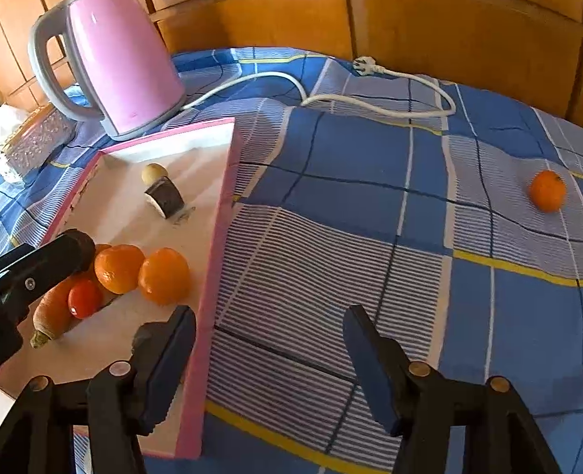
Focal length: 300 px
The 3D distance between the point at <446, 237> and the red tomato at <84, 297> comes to 0.277 m.
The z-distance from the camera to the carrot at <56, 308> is 0.169 m.
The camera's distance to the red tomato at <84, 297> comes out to 0.178 m.
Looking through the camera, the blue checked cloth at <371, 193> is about 0.240 m away.
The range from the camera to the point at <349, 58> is 0.407 m.
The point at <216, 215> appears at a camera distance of 0.201 m.
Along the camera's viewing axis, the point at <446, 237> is 0.205 m out.
